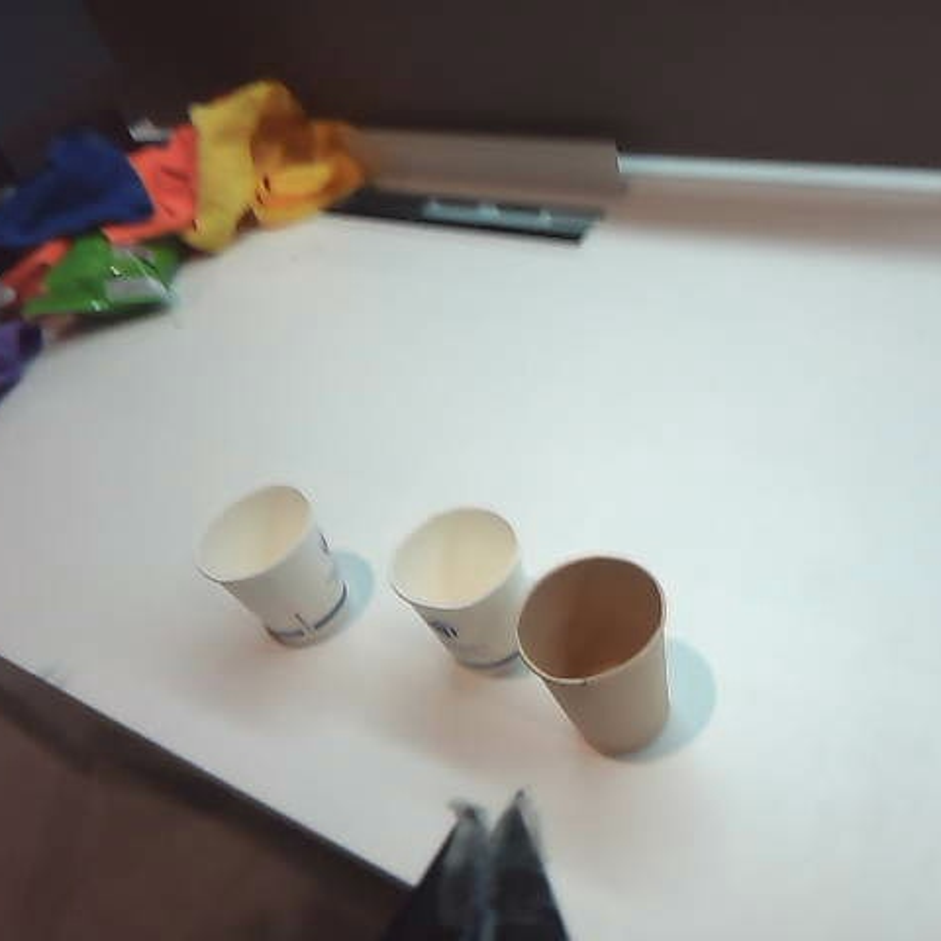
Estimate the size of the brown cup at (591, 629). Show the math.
Physical size ≈ 9.8 cm
Opposite edges: (588, 559), (597, 747)
Size in the image = √((597 - 588)² + (747 - 559)²) = 188 px
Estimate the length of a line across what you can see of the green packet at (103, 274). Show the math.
Physical size ≈ 8.4 cm
Opposite edges: (102, 235), (104, 314)
Size in the image = √((104 - 102)² + (314 - 235)²) = 79 px
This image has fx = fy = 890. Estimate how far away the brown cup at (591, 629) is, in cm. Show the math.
Depth = focal length × physical size / size in the image = 890 × 9.8 / 188 = 46.4 cm
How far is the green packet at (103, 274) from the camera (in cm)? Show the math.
Depth = focal length × physical size / size in the image = 890 × 8.4 / 79 = 94.6 cm
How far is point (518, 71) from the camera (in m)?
0.89
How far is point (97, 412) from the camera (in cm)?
82.5
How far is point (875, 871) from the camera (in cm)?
40.9
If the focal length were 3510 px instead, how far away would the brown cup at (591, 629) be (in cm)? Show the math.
Depth = focal length × physical size / size in the image = 3510 × 9.8 / 188 = 183.0 cm
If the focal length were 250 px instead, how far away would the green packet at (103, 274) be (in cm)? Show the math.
Depth = focal length × physical size / size in the image = 250 × 8.4 / 79 = 26.6 cm
